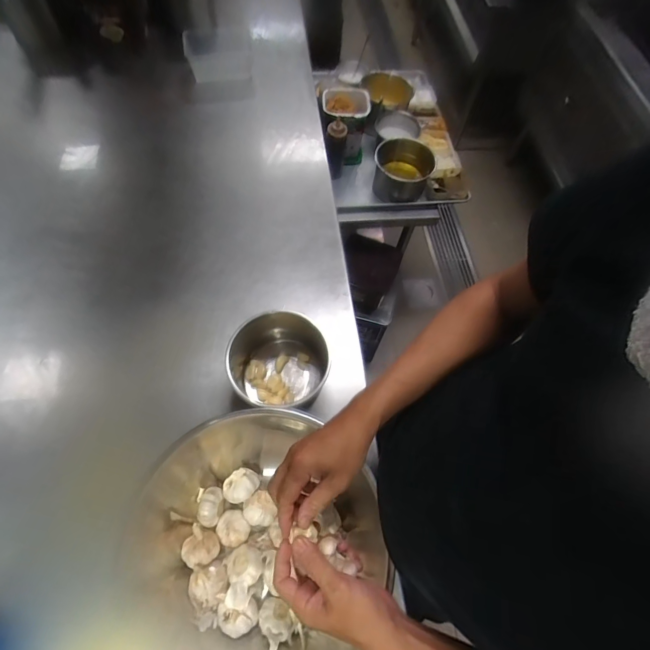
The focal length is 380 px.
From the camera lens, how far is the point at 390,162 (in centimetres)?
117.9

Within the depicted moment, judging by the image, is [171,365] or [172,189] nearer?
[171,365]

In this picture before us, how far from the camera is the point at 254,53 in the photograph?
1091 mm

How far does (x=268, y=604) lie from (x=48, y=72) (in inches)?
57.77

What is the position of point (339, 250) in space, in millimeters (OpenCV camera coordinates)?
(31, -161, 815)

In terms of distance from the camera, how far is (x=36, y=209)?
0.847m

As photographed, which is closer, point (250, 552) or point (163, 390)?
point (250, 552)

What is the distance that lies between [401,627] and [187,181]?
88.2 centimetres

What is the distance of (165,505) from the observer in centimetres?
59.0

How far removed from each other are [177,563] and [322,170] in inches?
32.59

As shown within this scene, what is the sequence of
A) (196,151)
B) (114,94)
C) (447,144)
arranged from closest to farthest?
1. (196,151)
2. (114,94)
3. (447,144)

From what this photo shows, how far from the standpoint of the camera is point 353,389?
0.700 m

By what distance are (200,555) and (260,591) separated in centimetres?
10.8

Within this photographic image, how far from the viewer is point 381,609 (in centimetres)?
37.6

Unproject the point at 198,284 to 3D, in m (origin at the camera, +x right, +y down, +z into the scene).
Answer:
(-0.249, -0.080, 0.747)

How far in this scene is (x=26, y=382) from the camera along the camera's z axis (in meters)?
0.659

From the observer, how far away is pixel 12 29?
42.44 inches

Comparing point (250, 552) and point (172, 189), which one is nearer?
point (250, 552)

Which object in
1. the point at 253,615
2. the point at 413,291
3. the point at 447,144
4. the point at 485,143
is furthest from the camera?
the point at 485,143

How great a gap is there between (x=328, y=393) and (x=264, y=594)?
12.42 inches

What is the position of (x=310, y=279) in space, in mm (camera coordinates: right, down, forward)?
(-31, -95, 794)

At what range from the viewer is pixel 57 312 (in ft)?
2.324

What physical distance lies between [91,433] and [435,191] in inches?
42.64
